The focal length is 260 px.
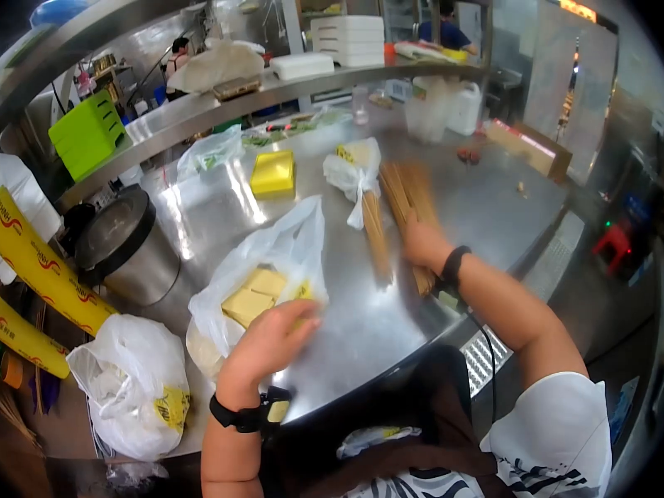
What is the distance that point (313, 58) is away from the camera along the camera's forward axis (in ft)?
1.418

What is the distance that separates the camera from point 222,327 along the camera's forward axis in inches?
13.74

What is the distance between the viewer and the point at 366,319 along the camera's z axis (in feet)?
1.388

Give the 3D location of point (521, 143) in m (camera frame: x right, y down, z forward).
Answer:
(0.925, -0.491, 0.900)

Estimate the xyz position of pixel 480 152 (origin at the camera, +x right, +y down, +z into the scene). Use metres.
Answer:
(0.553, -0.346, 0.779)

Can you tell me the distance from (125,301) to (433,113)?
1.130m

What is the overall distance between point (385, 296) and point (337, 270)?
109mm

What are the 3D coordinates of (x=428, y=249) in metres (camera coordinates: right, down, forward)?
(0.155, 0.002, 0.390)

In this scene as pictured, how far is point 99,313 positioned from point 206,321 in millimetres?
254

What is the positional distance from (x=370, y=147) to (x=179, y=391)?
69.8cm

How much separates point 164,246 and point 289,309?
1.214 ft

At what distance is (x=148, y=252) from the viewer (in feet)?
1.407

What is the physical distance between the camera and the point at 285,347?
0.278 meters

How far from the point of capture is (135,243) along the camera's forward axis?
36.7 centimetres

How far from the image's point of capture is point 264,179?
0.664m

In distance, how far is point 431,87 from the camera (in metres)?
0.781

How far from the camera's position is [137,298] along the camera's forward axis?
438 millimetres
